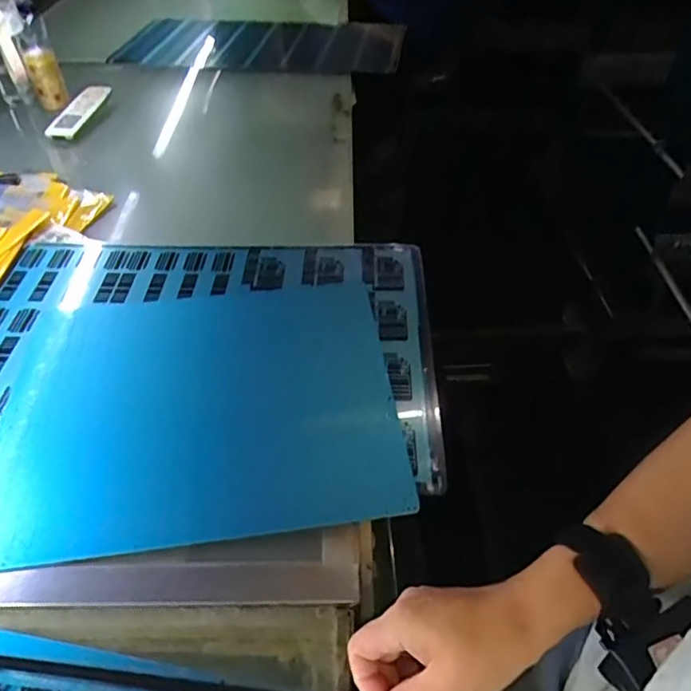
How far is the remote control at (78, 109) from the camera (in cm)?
95.8
